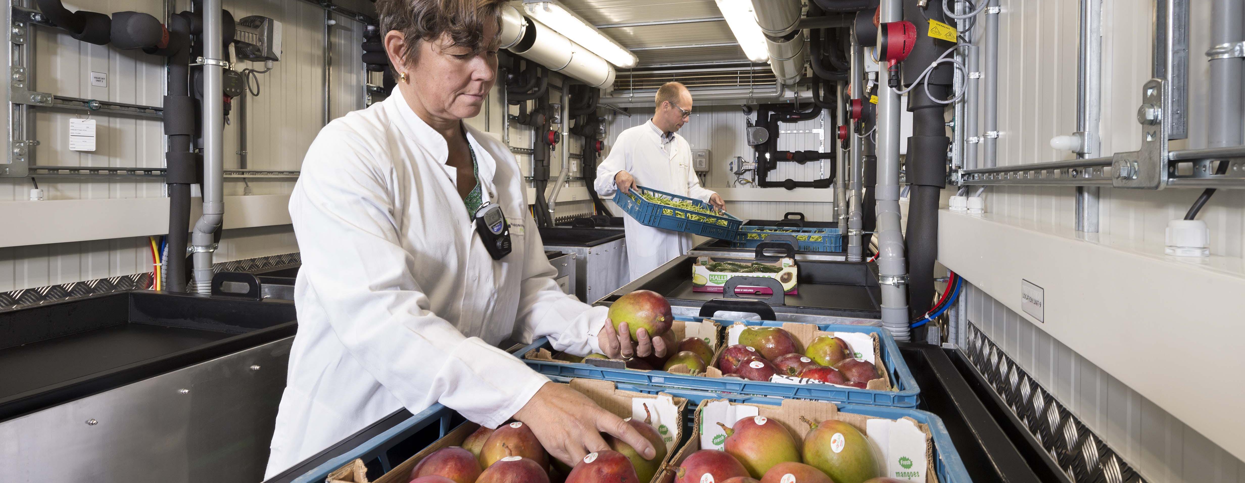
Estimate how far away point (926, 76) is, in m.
1.713
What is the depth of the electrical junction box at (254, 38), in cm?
339.5
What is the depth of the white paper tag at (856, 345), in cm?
144.5
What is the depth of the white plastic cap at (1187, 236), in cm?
70.5
